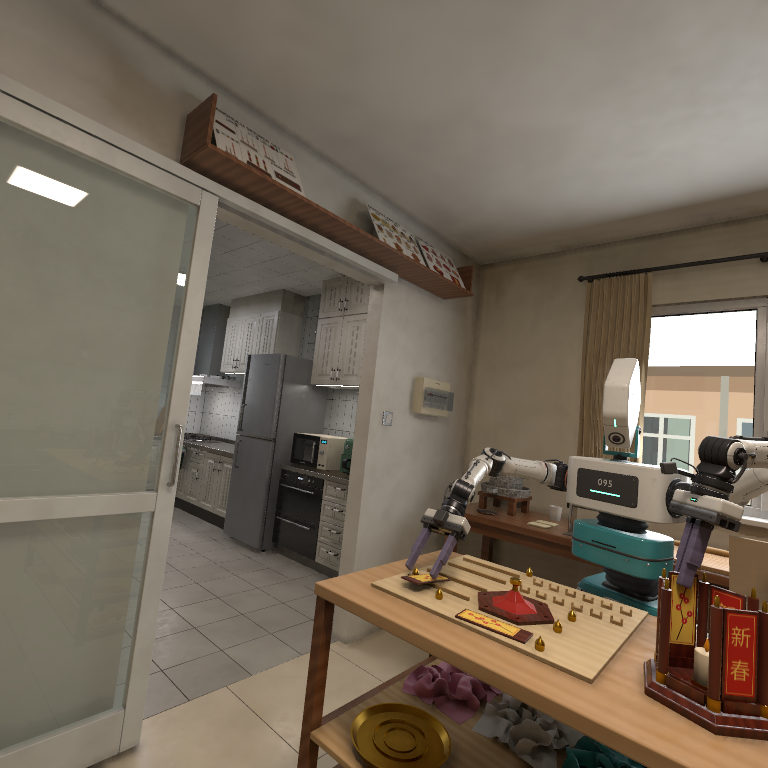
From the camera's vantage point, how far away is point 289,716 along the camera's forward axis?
1850mm

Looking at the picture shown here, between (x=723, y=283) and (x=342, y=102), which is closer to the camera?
(x=342, y=102)

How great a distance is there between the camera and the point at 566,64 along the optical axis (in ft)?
5.168

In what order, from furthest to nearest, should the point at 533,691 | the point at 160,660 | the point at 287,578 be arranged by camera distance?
the point at 287,578 → the point at 160,660 → the point at 533,691

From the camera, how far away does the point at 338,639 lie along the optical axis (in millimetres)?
2528

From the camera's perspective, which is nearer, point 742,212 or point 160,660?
point 160,660

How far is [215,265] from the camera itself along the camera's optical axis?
4.240m

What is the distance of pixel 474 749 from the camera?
1077 millimetres

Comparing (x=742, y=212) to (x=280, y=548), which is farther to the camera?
(x=280, y=548)

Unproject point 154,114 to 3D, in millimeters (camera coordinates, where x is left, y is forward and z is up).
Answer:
(871, 1674, 1023)

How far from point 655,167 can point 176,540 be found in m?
4.473

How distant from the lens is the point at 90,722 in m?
1.485

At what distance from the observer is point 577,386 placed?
291.5 centimetres

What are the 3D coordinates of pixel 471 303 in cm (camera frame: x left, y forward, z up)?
(-68.3, 344.0, 62.8)

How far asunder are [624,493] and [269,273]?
376.6 cm

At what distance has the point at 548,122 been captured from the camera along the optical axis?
1.872 m

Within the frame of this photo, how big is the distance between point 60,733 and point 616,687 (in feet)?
5.571

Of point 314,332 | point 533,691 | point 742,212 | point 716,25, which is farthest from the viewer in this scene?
point 314,332

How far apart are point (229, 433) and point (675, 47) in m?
5.448

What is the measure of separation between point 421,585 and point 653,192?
2309 mm

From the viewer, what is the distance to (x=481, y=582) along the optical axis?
4.035ft

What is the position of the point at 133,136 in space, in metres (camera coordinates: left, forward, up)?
(0.921, 1.621, 0.910)

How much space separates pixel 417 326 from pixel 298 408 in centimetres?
174.5
